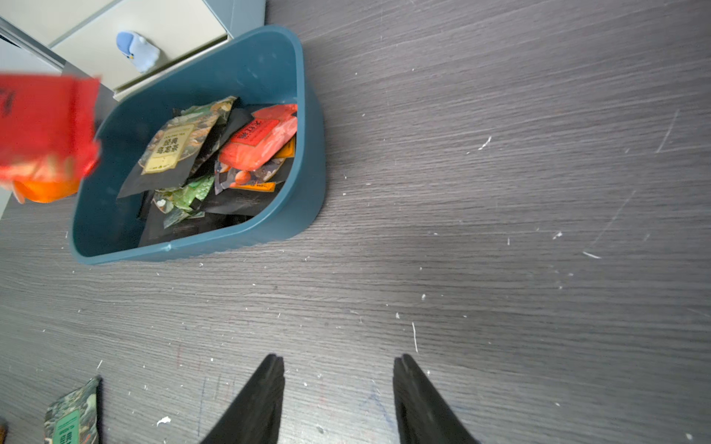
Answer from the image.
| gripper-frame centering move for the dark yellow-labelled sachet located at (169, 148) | 15 cm left and 5 cm up |
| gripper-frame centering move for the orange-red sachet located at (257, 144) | 7 cm left and 5 cm up |
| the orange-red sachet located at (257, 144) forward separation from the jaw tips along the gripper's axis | 13 cm |
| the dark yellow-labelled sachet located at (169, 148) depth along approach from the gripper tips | 15 cm |
